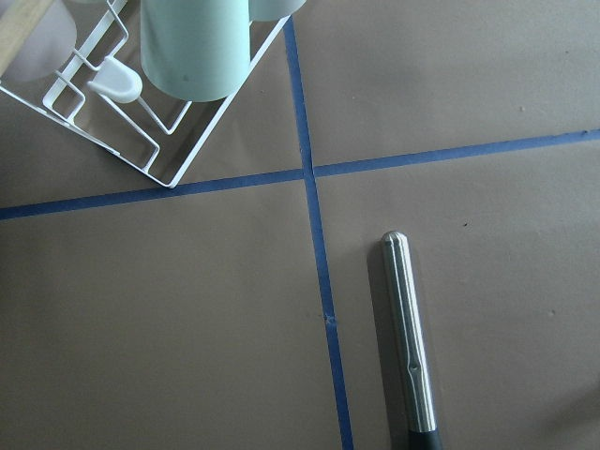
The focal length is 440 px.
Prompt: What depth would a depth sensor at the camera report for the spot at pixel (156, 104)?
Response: Roughly 38.5 cm from the viewpoint.

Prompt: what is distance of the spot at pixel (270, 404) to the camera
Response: Estimated at 38.5 cm.

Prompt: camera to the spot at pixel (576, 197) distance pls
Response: About 40.5 cm from the camera.

